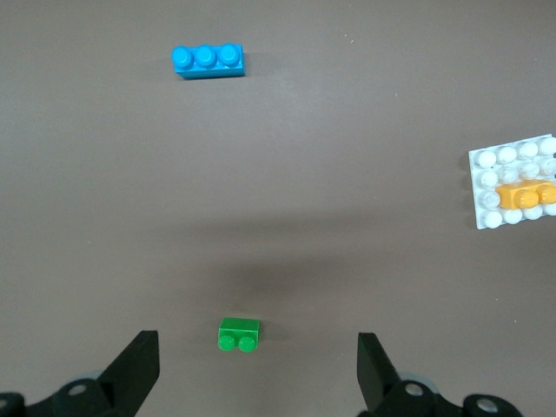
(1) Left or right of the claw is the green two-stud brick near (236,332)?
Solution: Left.
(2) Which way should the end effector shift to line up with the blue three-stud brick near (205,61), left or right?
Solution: Left.
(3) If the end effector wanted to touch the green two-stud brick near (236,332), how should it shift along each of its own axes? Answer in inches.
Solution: 2.4 inches to the left / 6.2 inches down / 13.9 inches forward.
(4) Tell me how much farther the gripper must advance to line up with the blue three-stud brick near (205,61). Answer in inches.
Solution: 12.0 inches.
